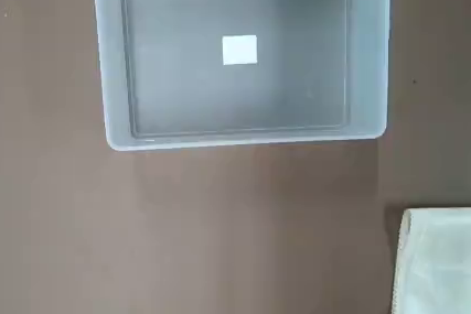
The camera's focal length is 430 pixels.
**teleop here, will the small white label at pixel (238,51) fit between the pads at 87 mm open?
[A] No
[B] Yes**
B

